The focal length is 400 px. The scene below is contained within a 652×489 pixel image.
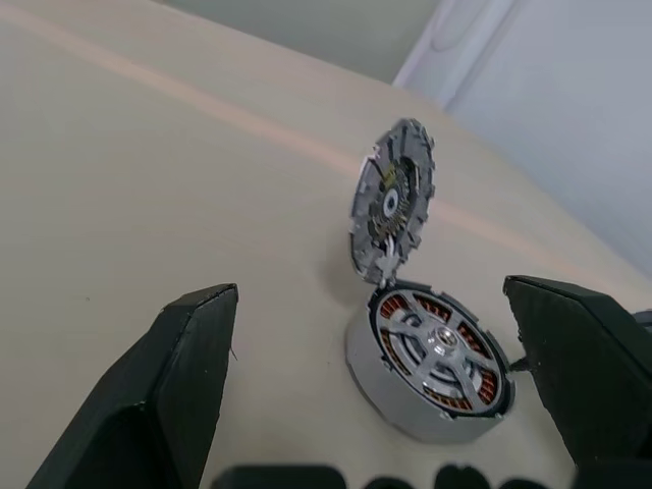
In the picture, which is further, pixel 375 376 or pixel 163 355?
pixel 375 376

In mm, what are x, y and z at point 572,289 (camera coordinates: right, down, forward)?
(51, 9, 83)

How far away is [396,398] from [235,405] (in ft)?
0.204

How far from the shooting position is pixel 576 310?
3.01 inches

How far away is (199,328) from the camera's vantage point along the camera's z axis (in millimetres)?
76

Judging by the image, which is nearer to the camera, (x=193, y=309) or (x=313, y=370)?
(x=193, y=309)

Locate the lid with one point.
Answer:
[392, 208]

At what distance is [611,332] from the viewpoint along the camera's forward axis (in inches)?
2.66

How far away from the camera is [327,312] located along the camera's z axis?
196mm

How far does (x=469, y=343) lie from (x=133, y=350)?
6.28 inches

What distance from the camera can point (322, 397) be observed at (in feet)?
0.514

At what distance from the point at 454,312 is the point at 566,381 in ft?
0.403

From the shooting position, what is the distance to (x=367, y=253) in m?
0.174

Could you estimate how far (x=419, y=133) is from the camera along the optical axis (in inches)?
7.60

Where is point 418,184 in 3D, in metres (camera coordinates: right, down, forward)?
(0.046, -0.031, 0.205)

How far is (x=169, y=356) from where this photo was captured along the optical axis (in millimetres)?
65

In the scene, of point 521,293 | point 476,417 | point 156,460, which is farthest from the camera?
point 476,417
